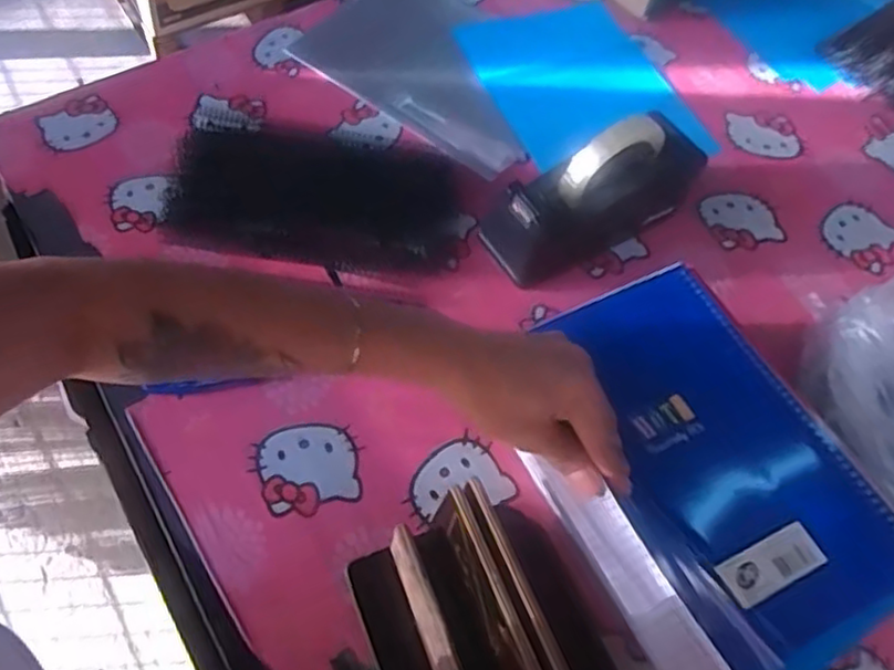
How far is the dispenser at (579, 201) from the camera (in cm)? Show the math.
Endpoints: (495, 261), (692, 142)
True size ≈ 22.1 cm
Size in the image = √((692 − 495)² + (261 − 142)²) = 230 px
Focal length ≈ 730 px
Depth = focal length × true size ÷ size in the image = 730 × 22.1 ÷ 230 = 70.1 cm
